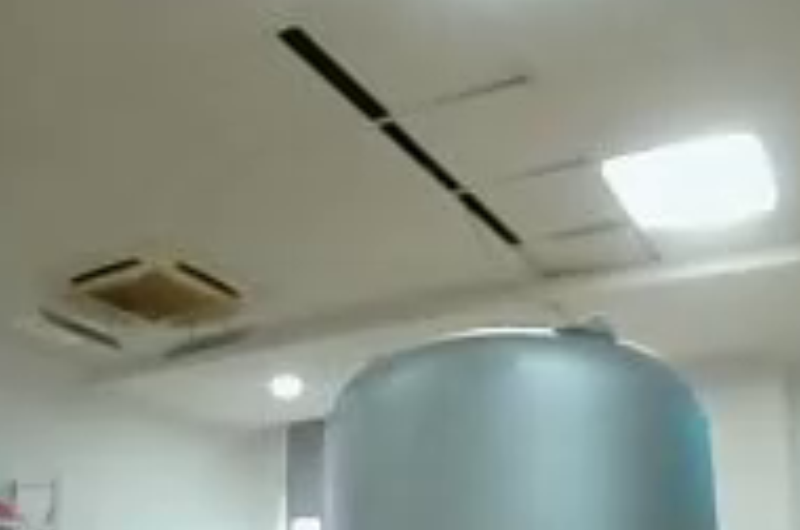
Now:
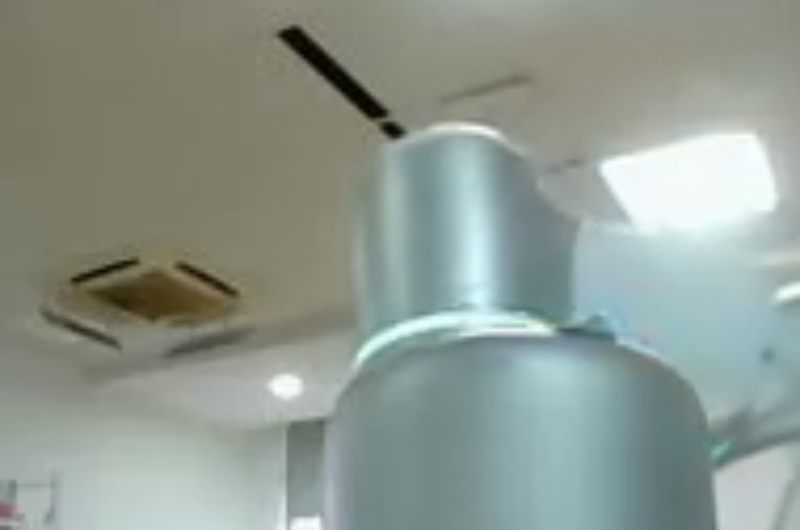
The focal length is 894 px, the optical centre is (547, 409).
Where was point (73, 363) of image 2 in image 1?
[74, 364]
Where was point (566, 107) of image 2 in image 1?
[565, 106]
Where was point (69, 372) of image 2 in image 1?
[70, 372]
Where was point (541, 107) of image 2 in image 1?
[540, 106]
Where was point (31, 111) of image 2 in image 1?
[31, 112]
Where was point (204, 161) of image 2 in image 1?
[203, 162]
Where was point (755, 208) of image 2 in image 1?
[755, 208]
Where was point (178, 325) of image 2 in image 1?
[179, 326]
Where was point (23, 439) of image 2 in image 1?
[23, 440]
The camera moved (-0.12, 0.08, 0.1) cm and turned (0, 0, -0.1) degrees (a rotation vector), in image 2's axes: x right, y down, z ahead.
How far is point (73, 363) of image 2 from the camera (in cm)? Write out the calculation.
Match in image 1: (74, 364)
Lens distortion: too large to triangulate
Depth by eye ≈ 505.4 cm
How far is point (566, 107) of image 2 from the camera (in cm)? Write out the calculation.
Match in image 1: (565, 106)
Lens distortion: too large to triangulate
Depth by eye ≈ 293.2 cm
